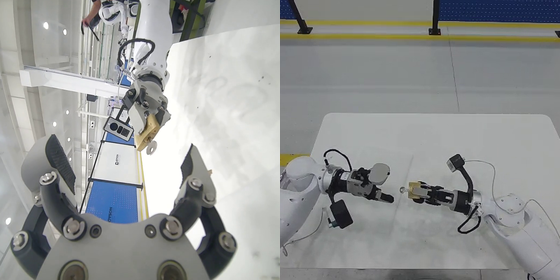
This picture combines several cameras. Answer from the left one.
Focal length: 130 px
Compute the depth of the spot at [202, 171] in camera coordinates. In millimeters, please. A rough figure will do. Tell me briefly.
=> 98 mm from the camera.
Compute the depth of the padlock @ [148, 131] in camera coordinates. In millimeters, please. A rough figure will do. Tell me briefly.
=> 166 mm from the camera.
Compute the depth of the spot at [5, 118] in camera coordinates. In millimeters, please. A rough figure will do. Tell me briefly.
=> 3105 mm from the camera.
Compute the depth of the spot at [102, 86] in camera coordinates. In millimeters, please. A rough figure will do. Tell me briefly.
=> 4315 mm from the camera.
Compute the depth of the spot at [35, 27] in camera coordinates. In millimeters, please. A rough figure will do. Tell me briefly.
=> 2895 mm from the camera.
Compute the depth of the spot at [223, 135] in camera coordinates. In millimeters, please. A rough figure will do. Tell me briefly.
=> 239 mm from the camera.
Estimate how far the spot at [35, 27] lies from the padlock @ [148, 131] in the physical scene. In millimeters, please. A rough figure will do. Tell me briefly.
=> About 4866 mm, straight-line.
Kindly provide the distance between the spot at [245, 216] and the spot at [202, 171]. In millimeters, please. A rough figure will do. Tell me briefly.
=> That's roughly 144 mm.
